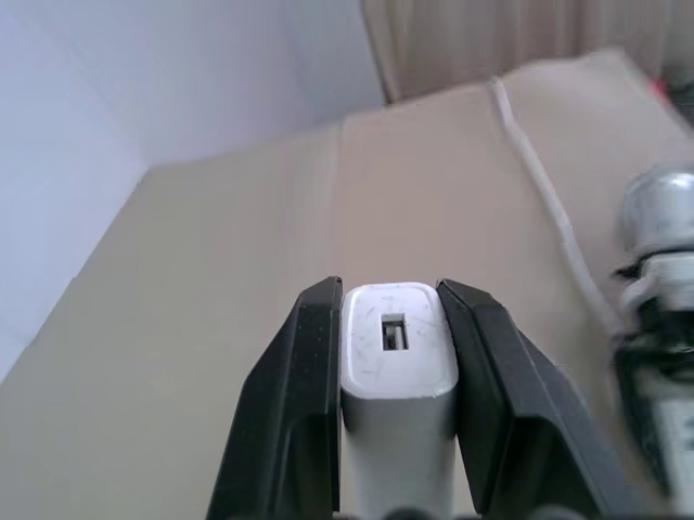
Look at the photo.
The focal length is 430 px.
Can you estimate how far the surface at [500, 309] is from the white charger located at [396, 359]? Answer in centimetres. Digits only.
2.1
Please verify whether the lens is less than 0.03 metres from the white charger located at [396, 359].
nope
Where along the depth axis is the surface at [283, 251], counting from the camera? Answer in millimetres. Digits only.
505
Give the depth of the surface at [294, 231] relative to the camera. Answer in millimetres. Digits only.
525
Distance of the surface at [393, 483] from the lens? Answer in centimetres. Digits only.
8.3
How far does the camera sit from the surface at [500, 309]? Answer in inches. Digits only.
3.1
